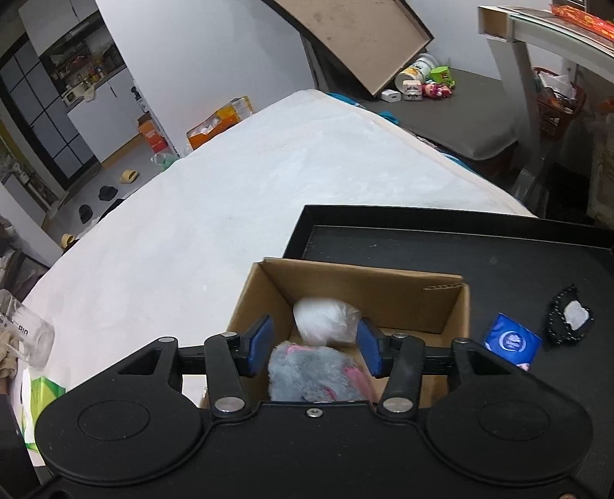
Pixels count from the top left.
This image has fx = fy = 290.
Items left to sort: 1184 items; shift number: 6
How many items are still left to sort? 1184 items
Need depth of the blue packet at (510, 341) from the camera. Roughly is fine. Approx. 0.18 m.
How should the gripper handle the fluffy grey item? Close on it gently, since it looks soft and should squash easily without needing much force.
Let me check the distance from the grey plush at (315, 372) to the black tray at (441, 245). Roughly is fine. Approx. 0.19 m.
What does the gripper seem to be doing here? It seems to be picking up items from, or placing them into, an open cardboard box.
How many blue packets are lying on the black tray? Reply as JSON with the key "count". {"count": 1}
